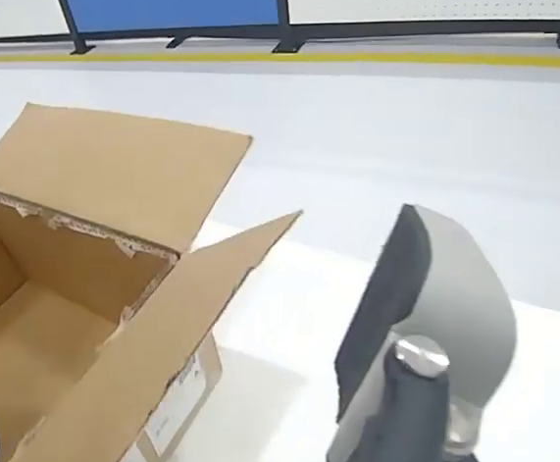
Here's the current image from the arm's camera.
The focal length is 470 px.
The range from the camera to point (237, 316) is 50.1 cm.
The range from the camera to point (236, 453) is 40.7 cm.
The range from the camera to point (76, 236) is 41.4 cm.
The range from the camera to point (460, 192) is 151.8 cm.
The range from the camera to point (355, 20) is 229.9 cm.
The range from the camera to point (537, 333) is 46.6 cm.
